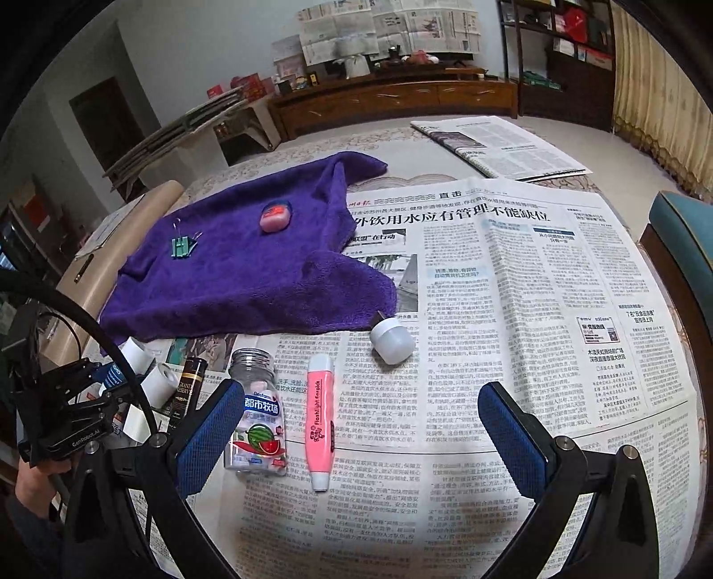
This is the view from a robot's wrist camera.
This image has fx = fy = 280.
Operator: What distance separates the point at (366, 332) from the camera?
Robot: approximately 193 mm
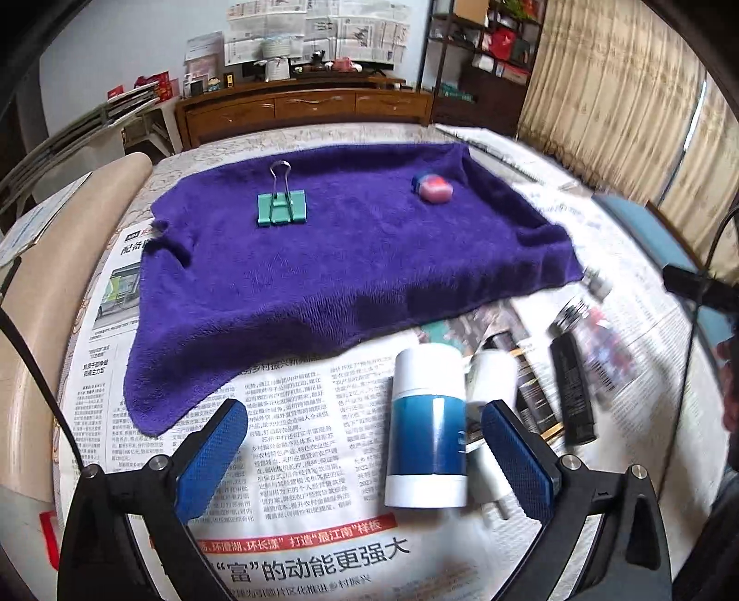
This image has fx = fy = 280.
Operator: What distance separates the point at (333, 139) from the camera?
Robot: approximately 377 mm
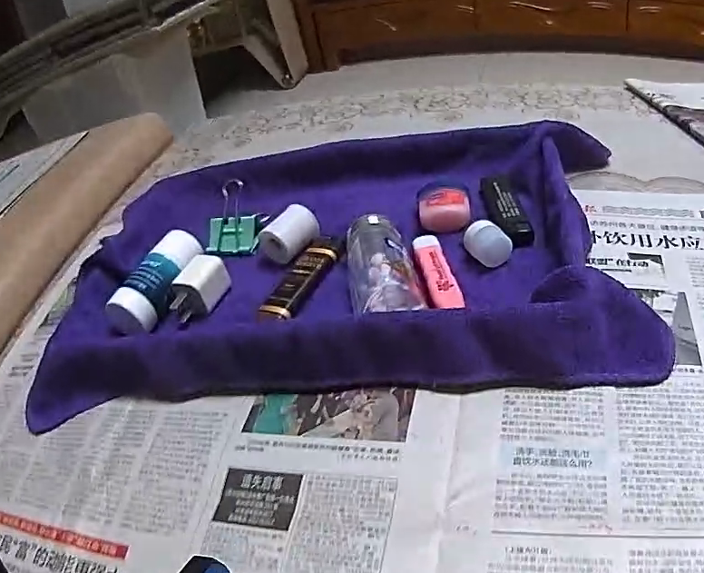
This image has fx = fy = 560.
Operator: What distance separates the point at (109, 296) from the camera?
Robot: approximately 388 mm
